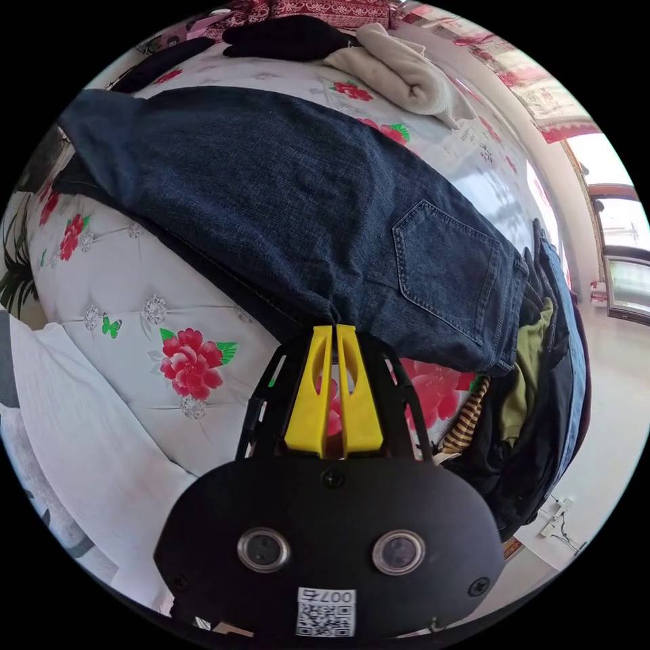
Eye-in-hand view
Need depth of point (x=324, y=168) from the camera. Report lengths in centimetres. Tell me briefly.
16.5 cm or so.
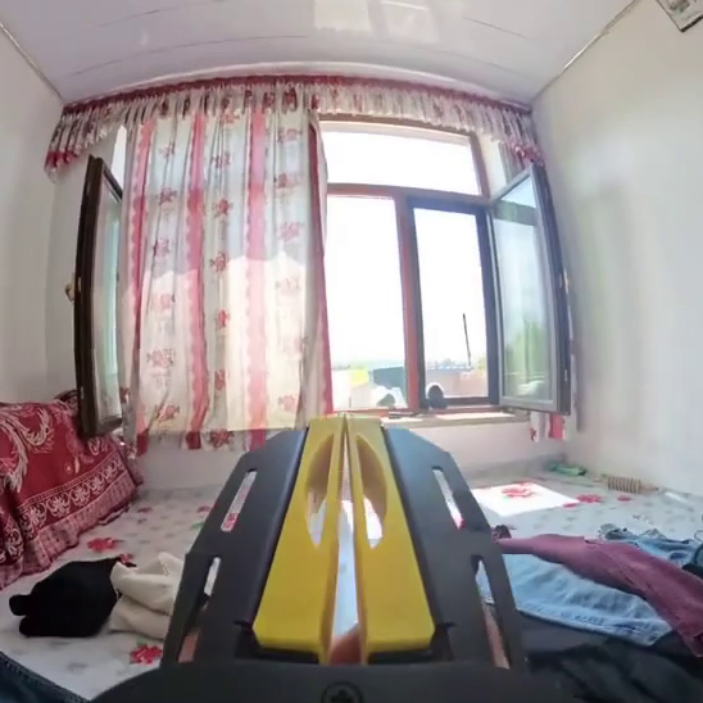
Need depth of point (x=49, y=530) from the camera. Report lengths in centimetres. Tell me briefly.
92.1 cm or so.
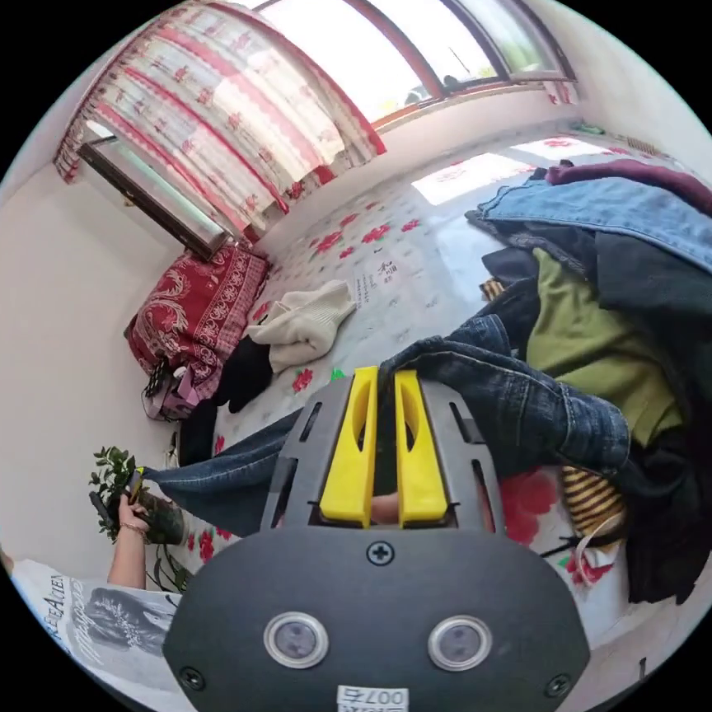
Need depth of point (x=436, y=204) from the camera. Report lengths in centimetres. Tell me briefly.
80.2 cm or so.
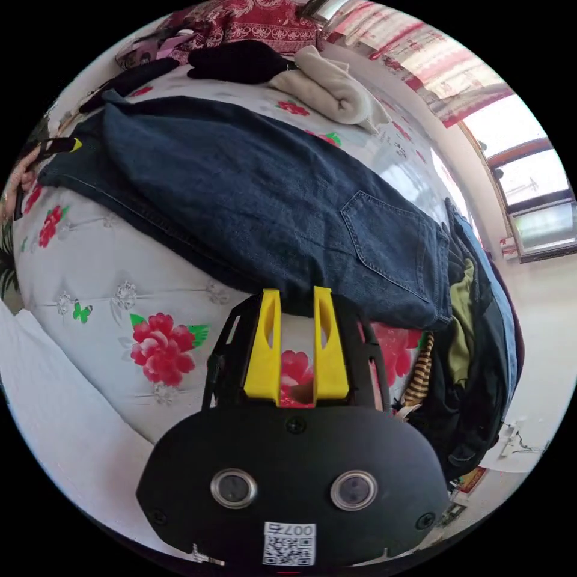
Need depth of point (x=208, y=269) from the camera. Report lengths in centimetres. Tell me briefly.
16.7 cm or so.
